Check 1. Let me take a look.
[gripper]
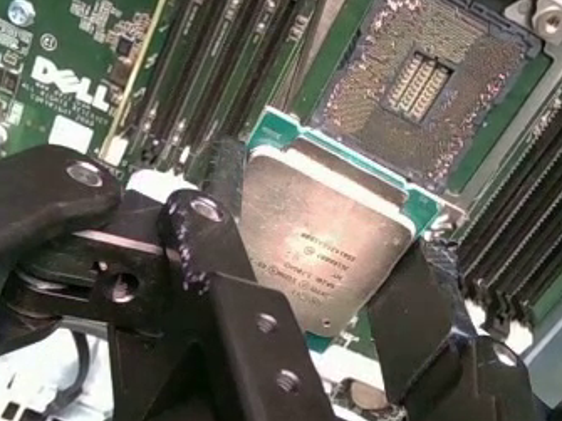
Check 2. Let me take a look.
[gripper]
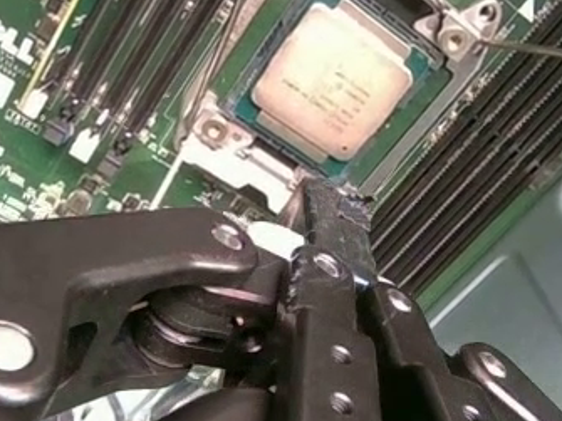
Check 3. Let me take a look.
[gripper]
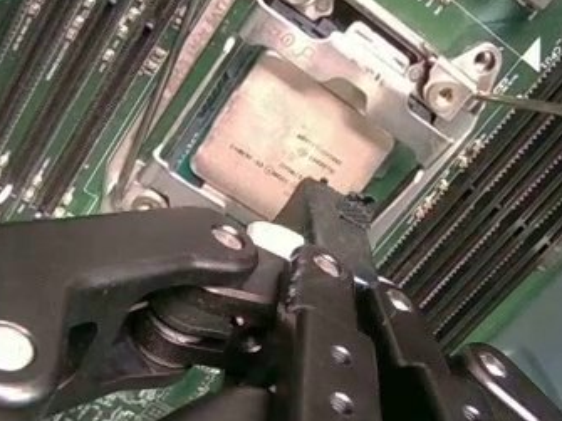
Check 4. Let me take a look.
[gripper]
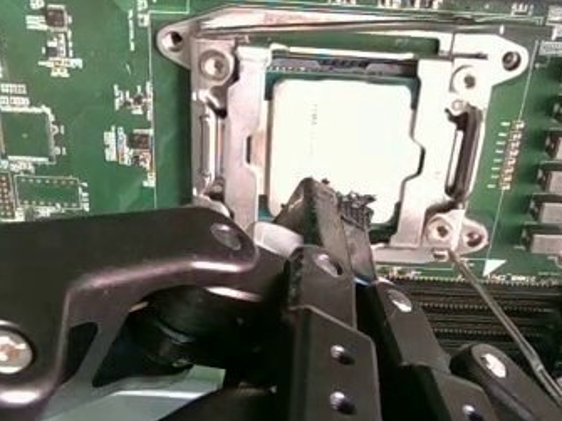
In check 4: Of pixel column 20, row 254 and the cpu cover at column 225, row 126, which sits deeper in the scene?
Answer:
The cpu cover at column 225, row 126 is the farther one.
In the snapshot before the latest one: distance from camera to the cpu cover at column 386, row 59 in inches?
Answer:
Approximately 6.2 in.
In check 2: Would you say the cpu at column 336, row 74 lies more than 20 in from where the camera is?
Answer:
no
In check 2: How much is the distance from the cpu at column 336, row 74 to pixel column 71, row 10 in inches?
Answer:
My estimate is 3.4 in.
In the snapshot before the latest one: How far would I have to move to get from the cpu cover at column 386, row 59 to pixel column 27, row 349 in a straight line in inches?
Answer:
4.5 in or so.
